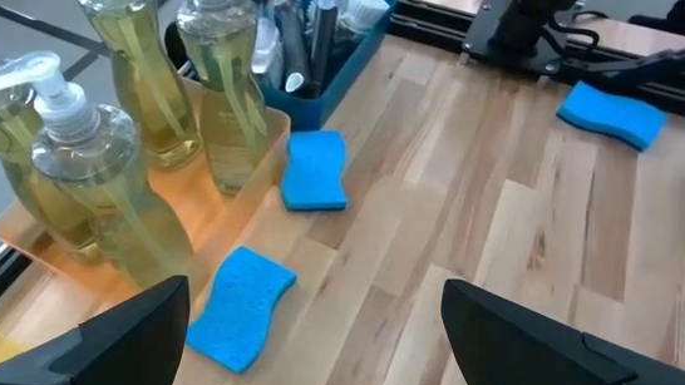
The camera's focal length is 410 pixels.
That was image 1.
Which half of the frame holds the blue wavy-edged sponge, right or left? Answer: left
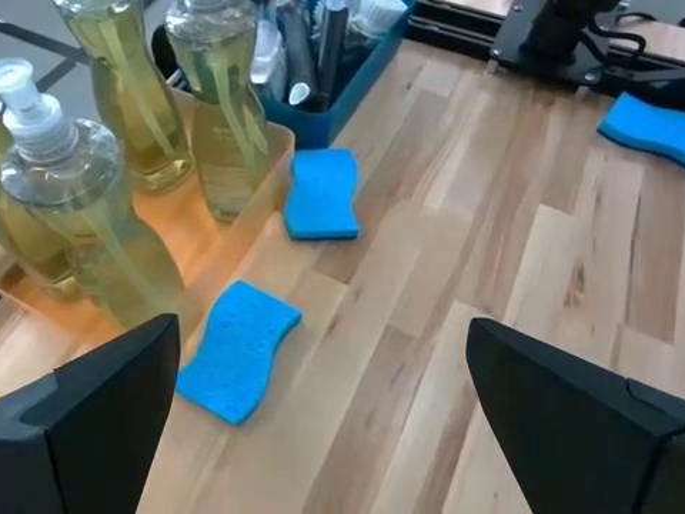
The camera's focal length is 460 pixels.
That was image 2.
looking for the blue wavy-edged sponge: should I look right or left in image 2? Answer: left
